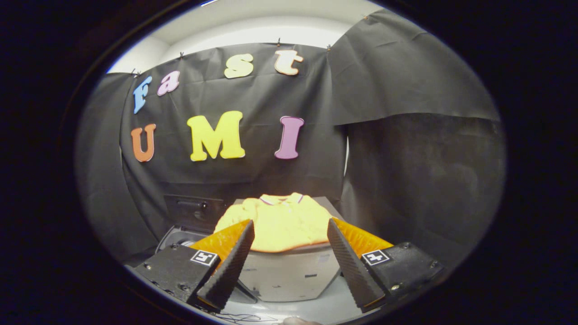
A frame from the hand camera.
Along the viewing direction, how far away is the spot at (266,73)? A rough figure will do.

That's 727 mm.

For the washing machine near (187,225) and the yellow shirt near (280,223), how much farther from the camera is the first? A rough figure will do.

It's 164 mm deeper.

closest to cam between the spot at (217,189) and the spot at (346,62)?

That's the spot at (346,62).

From where this photo was taken, how far away is the spot at (341,165)? A rough figure will do.

Approximately 878 mm.

How far does the camera sit from the spot at (272,82)? A rough figure will do.

About 745 mm from the camera.

